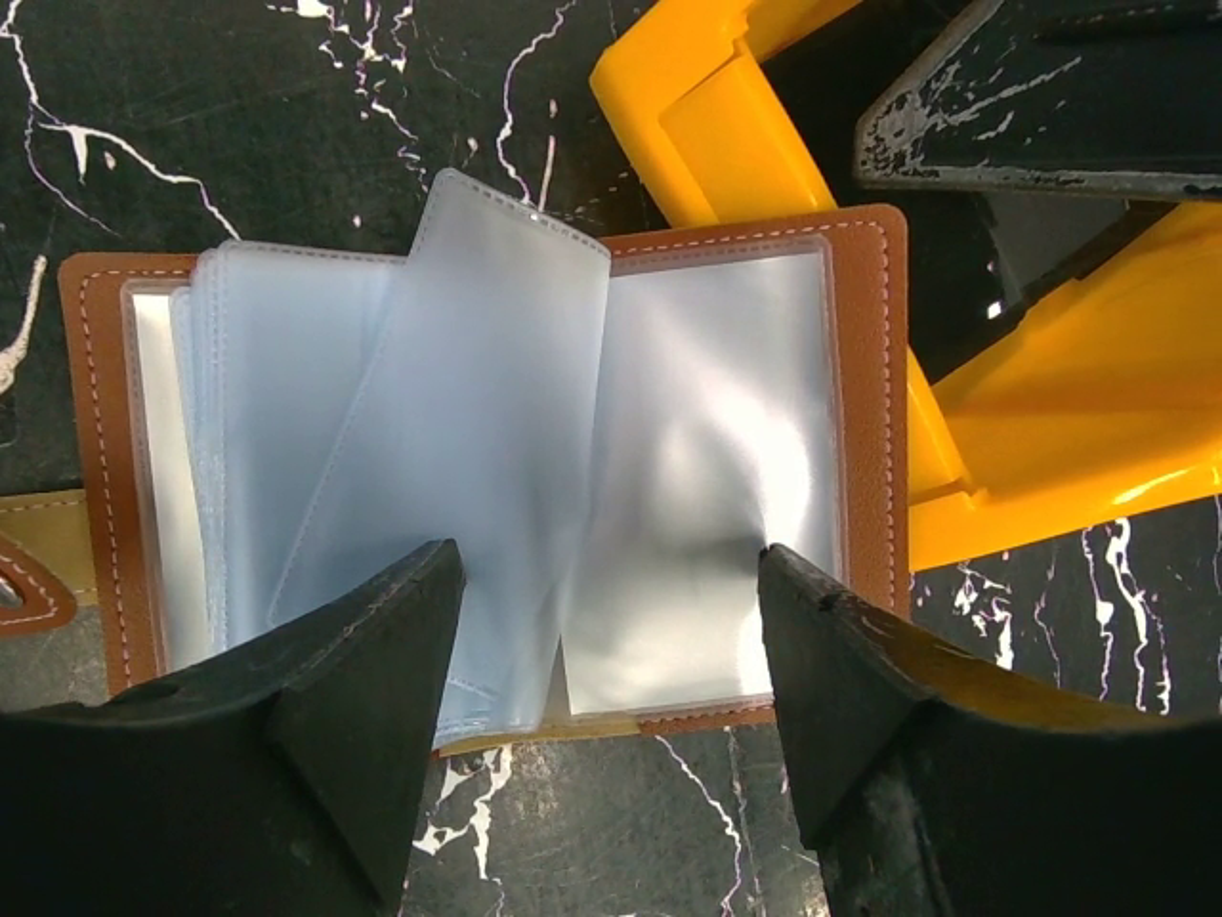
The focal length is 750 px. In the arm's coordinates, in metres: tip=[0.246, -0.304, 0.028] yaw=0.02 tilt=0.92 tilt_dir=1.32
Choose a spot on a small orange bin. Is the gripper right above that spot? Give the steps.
Small orange bin: pixel (1083, 421)
Where the gripper would land: (595, 559)
Error right in the image ≈ 0.088 m
Error up in the image ≈ 0.029 m
Image right, in the arm's axes = (cos(yaw), sin(yaw)) = (cos(0.02), sin(0.02)) = (1.000, 0.020)
Image up, in the arm's axes = (-sin(yaw), cos(yaw)) = (-0.020, 1.000)
Move = error right × image right + error up × image up = 0.088 × (1.000, 0.020) + 0.029 × (-0.020, 1.000) = (0.087, 0.031) m
Goal = tip + move = (0.246, -0.304) + (0.087, 0.031) = (0.333, -0.273) m
Distance to move = √(0.087² + 0.031²) = 0.092 m
Lined up (within 0.02 m)? 0.092 ≥ 0.02, so no
